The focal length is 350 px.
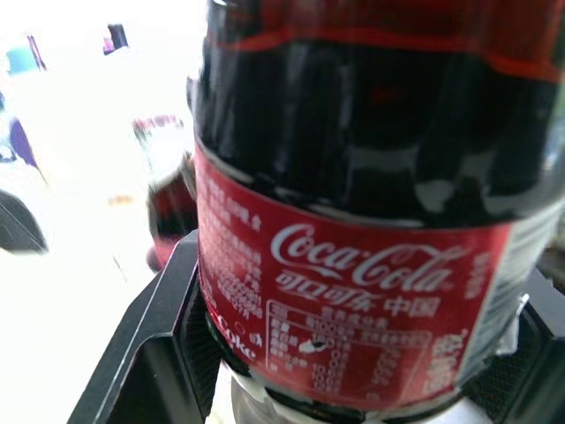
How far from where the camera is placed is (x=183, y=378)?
62mm

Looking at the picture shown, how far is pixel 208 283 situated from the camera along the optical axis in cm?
5.7

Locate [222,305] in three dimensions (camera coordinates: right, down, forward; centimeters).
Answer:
(-0.9, 1.5, 5.6)

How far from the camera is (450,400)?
59mm

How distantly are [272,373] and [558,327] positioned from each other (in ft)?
0.16

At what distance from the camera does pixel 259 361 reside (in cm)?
5.7

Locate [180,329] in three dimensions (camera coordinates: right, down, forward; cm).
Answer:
(-1.7, 2.0, 5.9)

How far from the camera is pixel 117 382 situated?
0.05 m

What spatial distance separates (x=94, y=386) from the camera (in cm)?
5.3

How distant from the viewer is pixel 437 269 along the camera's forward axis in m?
0.05

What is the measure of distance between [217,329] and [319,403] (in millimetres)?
22

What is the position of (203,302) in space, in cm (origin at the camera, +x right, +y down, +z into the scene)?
(-1.4, 1.7, 6.4)

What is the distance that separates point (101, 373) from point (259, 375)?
0.083 ft

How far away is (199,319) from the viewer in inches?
2.50

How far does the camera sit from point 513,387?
6.1 centimetres
